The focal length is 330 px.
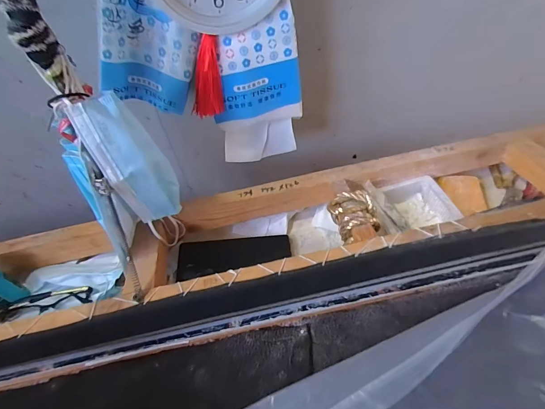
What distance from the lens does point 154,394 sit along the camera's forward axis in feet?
1.20

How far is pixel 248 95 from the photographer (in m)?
0.43

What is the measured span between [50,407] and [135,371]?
107mm

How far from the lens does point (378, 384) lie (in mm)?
349

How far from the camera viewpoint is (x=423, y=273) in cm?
41.6

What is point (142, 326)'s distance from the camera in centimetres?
36.2

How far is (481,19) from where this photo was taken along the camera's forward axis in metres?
0.57

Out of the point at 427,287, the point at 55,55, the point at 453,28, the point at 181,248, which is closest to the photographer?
the point at 55,55

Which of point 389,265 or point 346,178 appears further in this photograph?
point 346,178

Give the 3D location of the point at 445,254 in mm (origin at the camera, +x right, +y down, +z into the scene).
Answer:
(193, 56, 373)

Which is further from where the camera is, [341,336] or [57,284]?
[57,284]

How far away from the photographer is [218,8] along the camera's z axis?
0.37 meters

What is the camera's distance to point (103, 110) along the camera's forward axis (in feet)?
1.02

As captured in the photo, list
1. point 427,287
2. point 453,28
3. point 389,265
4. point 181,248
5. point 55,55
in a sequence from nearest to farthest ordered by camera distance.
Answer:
1. point 55,55
2. point 389,265
3. point 427,287
4. point 181,248
5. point 453,28

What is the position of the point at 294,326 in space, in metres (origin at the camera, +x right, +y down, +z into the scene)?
(0.026, 0.152, 0.403)

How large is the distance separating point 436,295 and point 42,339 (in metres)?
0.46

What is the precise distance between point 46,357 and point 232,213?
11.20 inches

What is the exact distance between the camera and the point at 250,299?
1.181 feet

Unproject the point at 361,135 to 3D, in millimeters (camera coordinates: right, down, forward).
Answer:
(175, -136, 664)

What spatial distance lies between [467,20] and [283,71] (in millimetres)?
365

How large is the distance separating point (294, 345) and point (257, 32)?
0.37 meters

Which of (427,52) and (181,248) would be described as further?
(427,52)

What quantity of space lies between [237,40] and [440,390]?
0.45m
